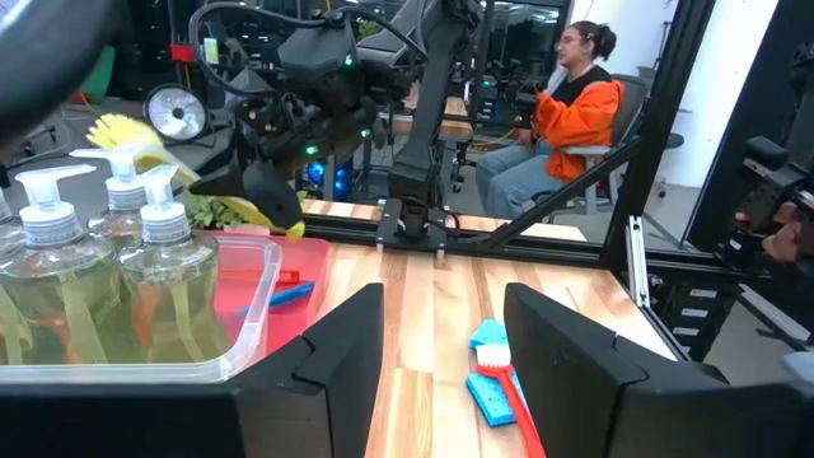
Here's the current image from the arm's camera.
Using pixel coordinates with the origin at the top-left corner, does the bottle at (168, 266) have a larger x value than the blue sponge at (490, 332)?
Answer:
No.
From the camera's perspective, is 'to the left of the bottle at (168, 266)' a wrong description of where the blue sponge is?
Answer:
Yes.
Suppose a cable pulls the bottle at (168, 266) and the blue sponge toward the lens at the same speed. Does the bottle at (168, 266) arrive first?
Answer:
Yes.
